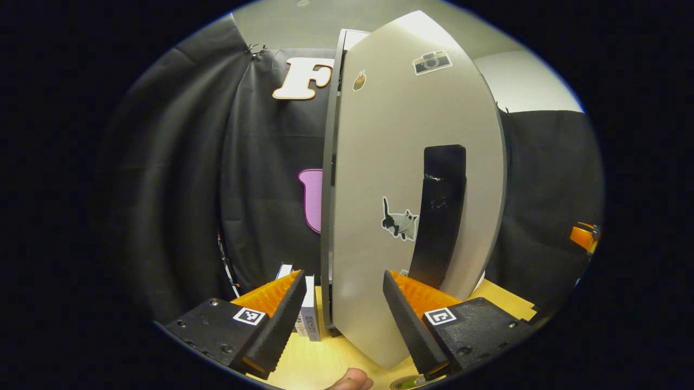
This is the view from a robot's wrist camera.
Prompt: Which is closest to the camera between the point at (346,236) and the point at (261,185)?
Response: I'd say the point at (346,236).

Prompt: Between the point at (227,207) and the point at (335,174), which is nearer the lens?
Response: The point at (335,174) sits closer.

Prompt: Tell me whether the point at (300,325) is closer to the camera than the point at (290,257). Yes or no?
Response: Yes.

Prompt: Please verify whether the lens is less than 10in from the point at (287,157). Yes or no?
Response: No.

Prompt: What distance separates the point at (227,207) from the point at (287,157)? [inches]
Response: Roughly 12.7in in a straight line.

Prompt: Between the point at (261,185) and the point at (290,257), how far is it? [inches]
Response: I'd say 14.6in.

